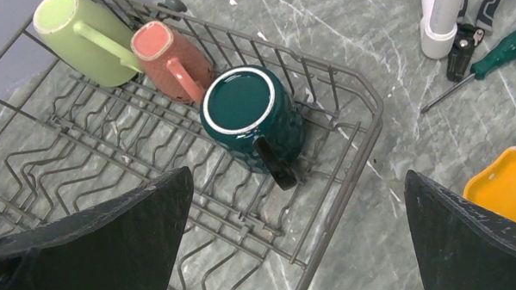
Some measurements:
Horizontally in the image, the dish rack seen at 81,138 is, relative to the pliers seen at 472,33, to the left.
Vertical direction in the photo, the dish rack seen at 81,138 to the pliers seen at 472,33: up.
